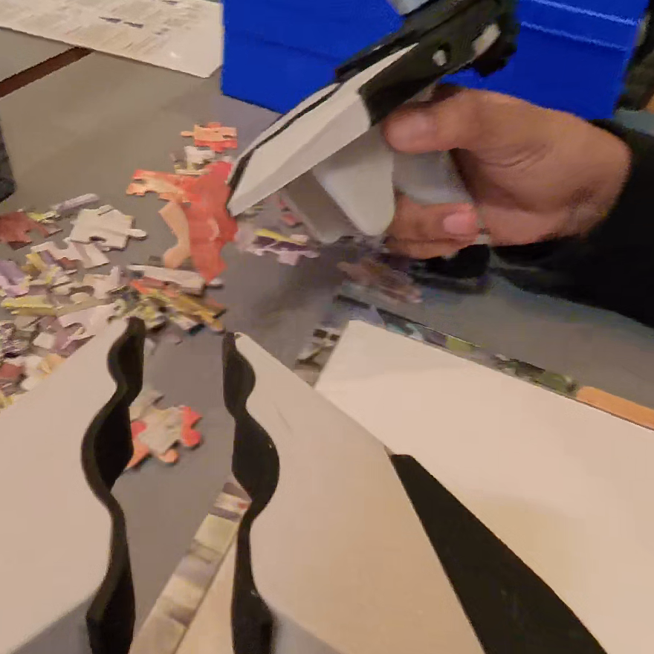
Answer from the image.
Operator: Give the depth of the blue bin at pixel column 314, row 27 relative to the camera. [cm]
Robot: Depth: 46.5 cm.
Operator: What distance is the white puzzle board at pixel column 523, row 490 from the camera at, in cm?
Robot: I'd say 26.9 cm.
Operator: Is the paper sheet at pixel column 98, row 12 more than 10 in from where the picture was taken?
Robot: yes
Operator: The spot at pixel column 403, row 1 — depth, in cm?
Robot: About 33.0 cm.
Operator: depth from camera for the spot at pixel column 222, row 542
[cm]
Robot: Depth: 21.0 cm.
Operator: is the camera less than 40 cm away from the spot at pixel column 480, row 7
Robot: yes
